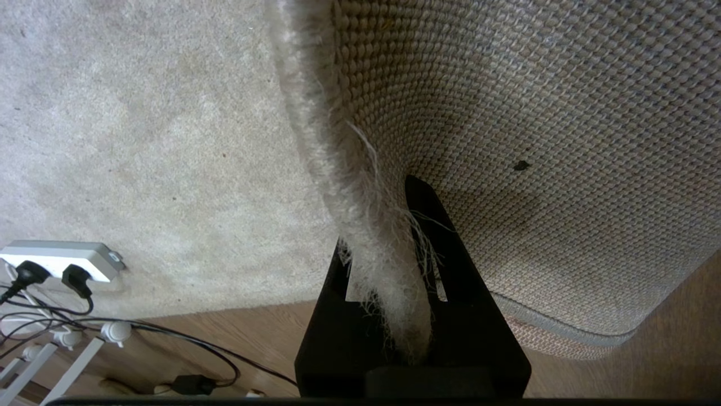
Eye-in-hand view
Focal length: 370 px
Q1. Taking 20 cm as the threshold, is the surface at 315,231 beyond it from the camera? True or false?
A1. true

Q2. Which one is less deep in the scene, the surface at 120,335 or the surface at 235,283?
A2. surface at 235,283

Q3. dist the surface at 284,293 to the surface at 120,335? In centimeters, please. No need to be exact. Leave out the unit.
A3. 48

Q4. Which would the camera see as farther away: the surface at 223,172 or the surface at 284,293?
A4. surface at 284,293

